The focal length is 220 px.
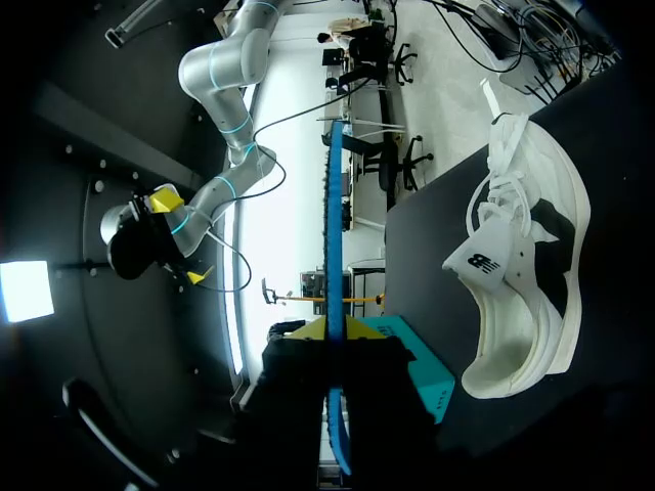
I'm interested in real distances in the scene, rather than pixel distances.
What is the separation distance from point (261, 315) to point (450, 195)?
11.224 ft

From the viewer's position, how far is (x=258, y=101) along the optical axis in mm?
3115

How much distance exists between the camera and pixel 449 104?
139.8 centimetres

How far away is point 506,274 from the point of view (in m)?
0.114

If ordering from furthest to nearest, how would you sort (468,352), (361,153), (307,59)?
(307,59), (361,153), (468,352)

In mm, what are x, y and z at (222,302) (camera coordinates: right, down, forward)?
(-1625, 912, 2808)

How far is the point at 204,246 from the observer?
3.062 metres

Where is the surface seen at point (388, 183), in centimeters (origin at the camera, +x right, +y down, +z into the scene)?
(57.7, -58.9, 212.7)

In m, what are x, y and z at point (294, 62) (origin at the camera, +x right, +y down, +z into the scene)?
(-0.739, -3.436, 3.070)

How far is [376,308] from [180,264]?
10.563 ft

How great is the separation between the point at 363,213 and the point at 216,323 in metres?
3.073

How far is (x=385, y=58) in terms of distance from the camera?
6.428 feet

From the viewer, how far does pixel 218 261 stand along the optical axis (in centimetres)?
283.4

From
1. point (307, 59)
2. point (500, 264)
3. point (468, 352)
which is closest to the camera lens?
point (500, 264)

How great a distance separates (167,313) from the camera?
7.784 ft

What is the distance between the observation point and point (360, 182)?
3091 mm

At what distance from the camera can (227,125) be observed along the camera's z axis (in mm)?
424

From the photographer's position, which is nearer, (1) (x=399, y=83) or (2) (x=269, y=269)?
(1) (x=399, y=83)

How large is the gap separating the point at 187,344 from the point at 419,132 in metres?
4.555

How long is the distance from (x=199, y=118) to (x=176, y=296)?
297.9 cm

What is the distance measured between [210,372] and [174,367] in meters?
0.899

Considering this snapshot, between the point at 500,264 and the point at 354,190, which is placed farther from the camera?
the point at 354,190
